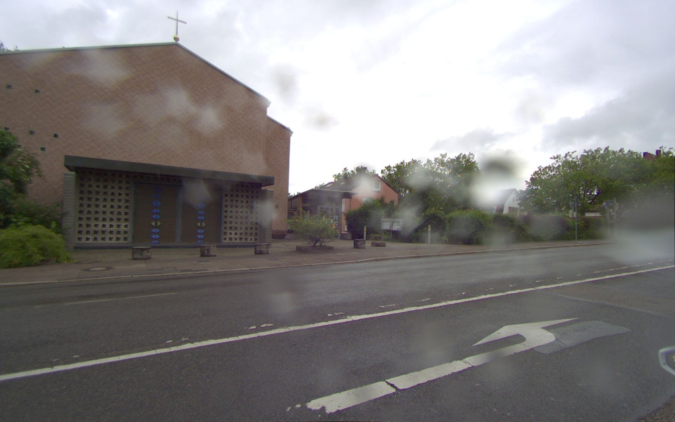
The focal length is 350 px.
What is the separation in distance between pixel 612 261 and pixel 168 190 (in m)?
19.6

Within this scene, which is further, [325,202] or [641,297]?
[325,202]

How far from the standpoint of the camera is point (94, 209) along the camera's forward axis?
16.6 metres

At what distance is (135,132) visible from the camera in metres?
20.6

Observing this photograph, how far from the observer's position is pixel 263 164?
90.4ft

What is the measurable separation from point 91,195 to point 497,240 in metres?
23.0

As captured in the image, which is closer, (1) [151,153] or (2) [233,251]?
(2) [233,251]

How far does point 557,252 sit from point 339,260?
965cm

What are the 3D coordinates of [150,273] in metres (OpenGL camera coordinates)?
(-5.30, -1.61, -9.65)

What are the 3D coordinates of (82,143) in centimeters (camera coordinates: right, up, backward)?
(-1426, 373, -1916)

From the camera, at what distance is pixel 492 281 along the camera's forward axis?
307 inches

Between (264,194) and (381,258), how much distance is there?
909cm

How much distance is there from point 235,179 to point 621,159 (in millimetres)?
52974

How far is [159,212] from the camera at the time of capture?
1814 centimetres

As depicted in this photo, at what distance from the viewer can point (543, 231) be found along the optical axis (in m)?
25.7

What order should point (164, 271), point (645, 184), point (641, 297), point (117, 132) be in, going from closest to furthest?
point (641, 297)
point (164, 271)
point (117, 132)
point (645, 184)

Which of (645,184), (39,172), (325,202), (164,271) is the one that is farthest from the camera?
(645,184)

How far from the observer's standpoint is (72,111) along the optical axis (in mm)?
18939

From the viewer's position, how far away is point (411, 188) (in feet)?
161

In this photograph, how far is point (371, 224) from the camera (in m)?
29.6

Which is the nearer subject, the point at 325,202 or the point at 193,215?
the point at 193,215

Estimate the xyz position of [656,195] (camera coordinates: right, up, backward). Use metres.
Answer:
(40.04, 2.23, -43.76)

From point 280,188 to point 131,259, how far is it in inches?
681
